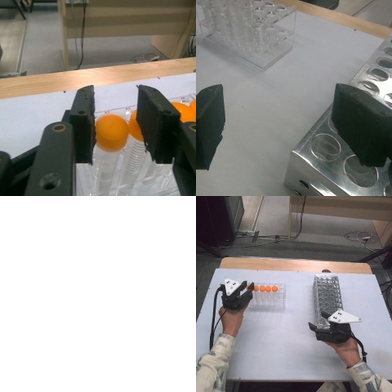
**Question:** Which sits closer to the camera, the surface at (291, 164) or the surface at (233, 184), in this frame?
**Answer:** The surface at (291, 164) is closer to the camera.

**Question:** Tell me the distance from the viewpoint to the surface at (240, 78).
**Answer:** I'd say 25.7 centimeters.

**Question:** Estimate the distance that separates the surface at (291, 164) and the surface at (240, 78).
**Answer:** Estimated: 16.9 centimeters.

